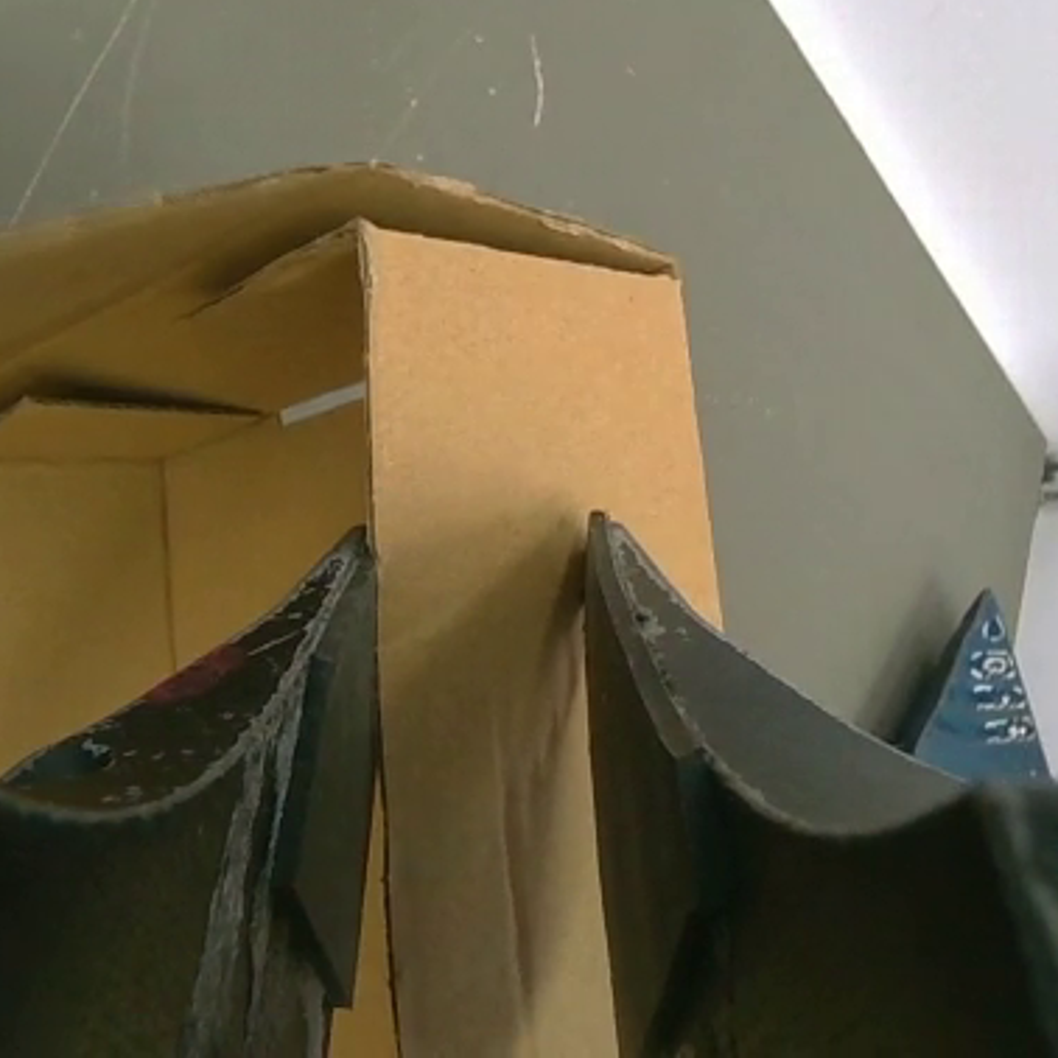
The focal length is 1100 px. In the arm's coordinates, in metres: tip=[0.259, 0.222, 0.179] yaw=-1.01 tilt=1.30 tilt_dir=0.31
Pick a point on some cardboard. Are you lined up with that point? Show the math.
Cardboard: at (18, 468)
Spot straight below the gripper: (484, 544)
Error right in the picture ≈ -0.013 m
Error up in the picture ≈ 0.040 m
Picture right, in the arm's axes = (cos(yaw), sin(yaw)) = (cos(-1.01), sin(-1.01)) = (0.532, -0.847)
Picture up, in the arm's axes = (-sin(yaw), cos(yaw)) = (0.847, 0.532)
Move = error right × picture right + error up × picture up = -0.013 × (0.532, -0.847) + 0.040 × (0.847, 0.532) = (0.027, 0.032) m
New position = tip + move = (0.259, 0.222) + (0.027, 0.032) = (0.286, 0.254) m
Length of the move = √(0.027² + 0.032²) = 0.042 m
Lined up (within 0.02 m)? 0.042 ≥ 0.02, so no
